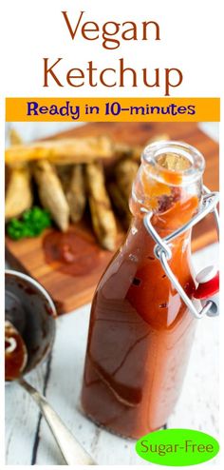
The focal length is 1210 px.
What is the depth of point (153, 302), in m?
0.722
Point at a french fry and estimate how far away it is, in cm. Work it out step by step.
Location: (62, 150)
Opposite edges: (6, 154), (112, 146)
Apparent span = √((112 − 6)² + (154 − 146)²) = 106 px
Real span ≈ 8.5 cm
Distance from the camera = focal length × real span ÷ apparent span = 1210 × 8.5 ÷ 106 = 97.0 cm
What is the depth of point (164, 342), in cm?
74.2
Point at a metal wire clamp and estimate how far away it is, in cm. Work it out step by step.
Location: (167, 251)
Opposite edges: (192, 314), (203, 186)
Apparent span = √((203 − 192)² + (314 − 186)²) = 128 px
Real span ≈ 7.3 cm
Distance from the camera = focal length × real span ÷ apparent span = 1210 × 7.3 ÷ 128 = 69.0 cm
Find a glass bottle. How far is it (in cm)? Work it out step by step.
Location: (144, 302)
Opposite edges: (121, 433), (176, 142)
Apparent span = √((176 − 121)² + (433 − 142)²) = 296 px
Real span ≈ 18.1 cm
Distance from the camera = focal length × real span ÷ apparent span = 1210 × 18.1 ÷ 296 = 74.0 cm
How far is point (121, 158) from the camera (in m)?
0.985
